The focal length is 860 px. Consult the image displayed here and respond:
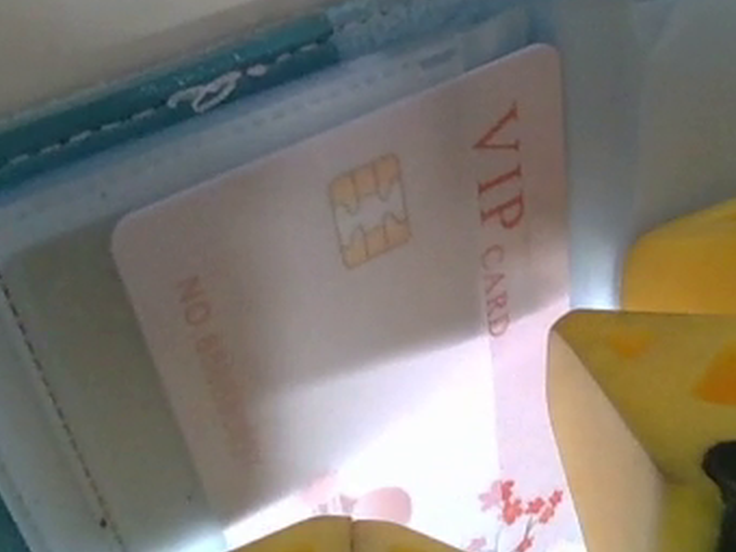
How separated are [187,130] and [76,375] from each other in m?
0.026

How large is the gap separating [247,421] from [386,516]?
0.029 m

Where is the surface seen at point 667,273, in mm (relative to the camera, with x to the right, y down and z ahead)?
(38, 0, 110)

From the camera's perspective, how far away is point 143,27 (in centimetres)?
8.0

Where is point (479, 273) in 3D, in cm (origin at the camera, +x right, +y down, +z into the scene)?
(1.4, 0.0, 10.5)

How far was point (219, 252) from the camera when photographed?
8.6 centimetres

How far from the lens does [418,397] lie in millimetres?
108

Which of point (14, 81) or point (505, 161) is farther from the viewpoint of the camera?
point (505, 161)

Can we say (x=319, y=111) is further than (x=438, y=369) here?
No

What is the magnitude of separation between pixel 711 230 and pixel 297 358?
5.3 cm

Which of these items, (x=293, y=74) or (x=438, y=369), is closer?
(x=293, y=74)

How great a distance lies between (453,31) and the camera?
0.092 m

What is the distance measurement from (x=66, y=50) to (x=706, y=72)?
7.8 cm

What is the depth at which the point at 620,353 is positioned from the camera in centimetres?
8.7

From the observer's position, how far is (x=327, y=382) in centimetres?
9.9

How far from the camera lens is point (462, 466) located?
0.390 ft

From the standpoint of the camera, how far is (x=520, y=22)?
0.314 ft

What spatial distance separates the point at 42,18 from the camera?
0.246 feet

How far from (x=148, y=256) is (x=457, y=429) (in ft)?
0.170

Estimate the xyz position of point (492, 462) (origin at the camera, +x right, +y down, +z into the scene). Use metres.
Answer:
(0.018, 0.026, 0.122)
